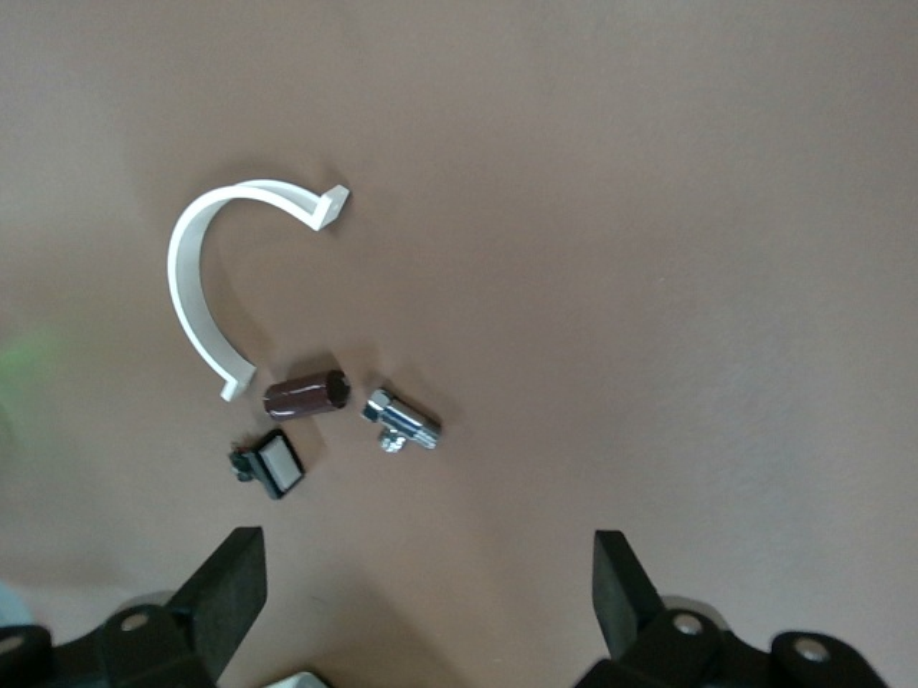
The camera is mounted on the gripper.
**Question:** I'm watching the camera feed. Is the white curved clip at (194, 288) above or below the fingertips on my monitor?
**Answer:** above

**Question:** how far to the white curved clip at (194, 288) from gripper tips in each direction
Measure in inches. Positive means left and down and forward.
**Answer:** (7.7, -3.4, 10.4)

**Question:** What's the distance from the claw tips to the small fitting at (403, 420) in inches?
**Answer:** 9.6

